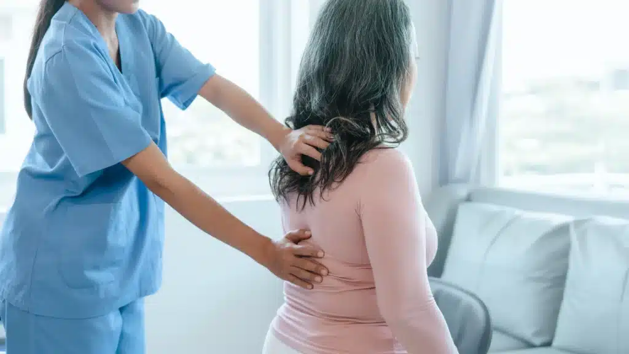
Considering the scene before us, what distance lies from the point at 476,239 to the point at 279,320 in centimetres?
137

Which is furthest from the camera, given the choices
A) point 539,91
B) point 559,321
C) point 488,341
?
point 539,91

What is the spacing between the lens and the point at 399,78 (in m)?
1.18

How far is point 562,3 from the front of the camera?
249 centimetres

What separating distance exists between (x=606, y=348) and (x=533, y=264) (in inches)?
14.6

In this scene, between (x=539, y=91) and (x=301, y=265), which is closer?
(x=301, y=265)

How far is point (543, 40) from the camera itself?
2576 millimetres

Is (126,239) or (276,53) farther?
(276,53)

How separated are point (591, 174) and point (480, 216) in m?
0.44

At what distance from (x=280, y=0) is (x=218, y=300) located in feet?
4.07

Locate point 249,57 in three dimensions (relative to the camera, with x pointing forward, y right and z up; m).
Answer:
(2.77, -0.27, 0.50)

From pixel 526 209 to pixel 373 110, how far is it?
153 centimetres

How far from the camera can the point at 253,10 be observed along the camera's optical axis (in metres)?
2.76

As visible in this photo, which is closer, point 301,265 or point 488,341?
point 301,265

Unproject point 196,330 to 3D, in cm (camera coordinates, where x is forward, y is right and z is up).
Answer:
(243, -44, -57)

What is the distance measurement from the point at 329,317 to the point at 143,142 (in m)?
0.45

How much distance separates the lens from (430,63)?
2.84m

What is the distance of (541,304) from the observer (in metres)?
2.12

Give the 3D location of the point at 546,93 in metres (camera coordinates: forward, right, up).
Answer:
(2.56, 0.91, 0.32)

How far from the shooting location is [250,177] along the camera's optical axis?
2.73 meters

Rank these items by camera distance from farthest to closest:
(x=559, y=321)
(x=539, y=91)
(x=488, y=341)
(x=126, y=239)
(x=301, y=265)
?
(x=539, y=91), (x=559, y=321), (x=488, y=341), (x=126, y=239), (x=301, y=265)

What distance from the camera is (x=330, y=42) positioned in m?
1.16

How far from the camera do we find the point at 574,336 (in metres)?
1.96
